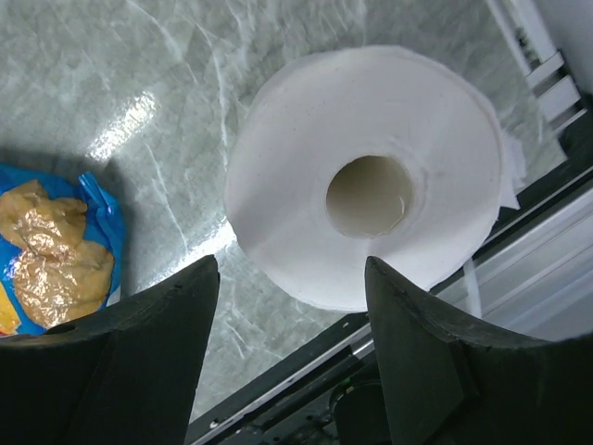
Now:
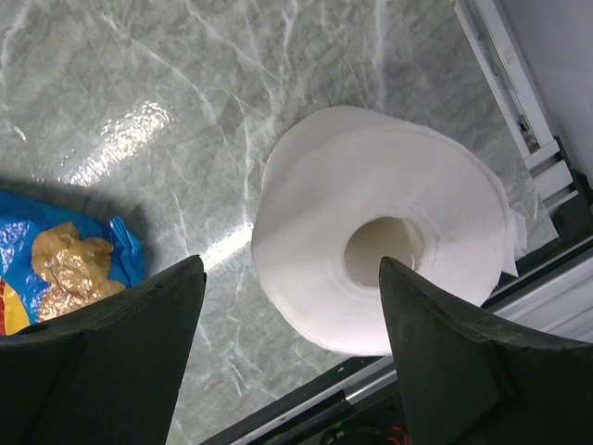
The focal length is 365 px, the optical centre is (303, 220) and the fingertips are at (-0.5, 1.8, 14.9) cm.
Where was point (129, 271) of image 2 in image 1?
[107, 231]
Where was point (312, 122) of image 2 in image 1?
[289, 51]
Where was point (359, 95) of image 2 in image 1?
[337, 13]
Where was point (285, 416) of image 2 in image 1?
[293, 378]
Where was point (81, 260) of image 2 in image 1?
[51, 220]
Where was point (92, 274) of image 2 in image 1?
[65, 235]
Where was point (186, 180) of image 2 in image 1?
[158, 128]
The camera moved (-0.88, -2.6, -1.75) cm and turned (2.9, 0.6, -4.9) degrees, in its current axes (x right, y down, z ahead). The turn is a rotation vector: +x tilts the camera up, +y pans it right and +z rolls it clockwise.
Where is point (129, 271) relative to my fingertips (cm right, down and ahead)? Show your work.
In image 1: (107, 231)
Lens distortion: small
Without the rotation = (107, 231) rotated by (-2.9, -0.6, 4.9) degrees = (101, 233)
Shift in y = 233 − 271 = -38 px
Pixels from centre = 233 − 220 = 13 px
Depth = (focal length × move down − pixels from centre × move ahead) / shift = (365 × (-2.6) − 13 × (-1.75)) / (-38) = (-949 − (-22.75)) / (-38) = -926.25 / (-38) = 24.4 cm
Right of the camera = (x − centre x) × depth / focal length = (129 − 303) × 24.4 / 365 = -11.6 cm
Down from the camera = (y − centre y) × depth / focal length = (271 − 220) × 24.4 / 365 = 3.4 cm
From the fingertips = (right, down, depth) − fingertips = (-11.6, 3.4, 24.4) − (-0.5, 1.8, 14.9) = (-11.1, 1.6, 9.5) cm
Would the fingertips close on that exact spot? no
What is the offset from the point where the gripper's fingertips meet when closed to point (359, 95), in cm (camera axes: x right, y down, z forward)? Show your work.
In image 1: (337, 13)
Lens distortion: small
Without the rotation = (337, 13) rotated by (-2.9, -0.6, 4.9) degrees = (349, 40)
Shift in y = 40 − 95 = -55 px
Pixels from centre = 40 − 220 = -180 px
Depth = (focal length × move down − pixels from centre × move ahead) / shift = (365 × (-2.6) − (-180) × (-1.75)) / (-55) = (-949 − 315) / (-55) = -1264 / (-55) = 23.0 cm
Right of the camera = (x − centre x) × depth / focal length = (359 − 303) × 23.0 / 365 = 3.5 cm
Down from the camera = (y − centre y) × depth / focal length = (95 − 220) × 23.0 / 365 = -7.9 cm
From the fingertips = (right, down, depth) − fingertips = (3.5, -7.9, 23.0) − (-0.5, 1.8, 14.9) = (4.0, -9.7, 8.1) cm
Would the fingertips close on that exact spot? no
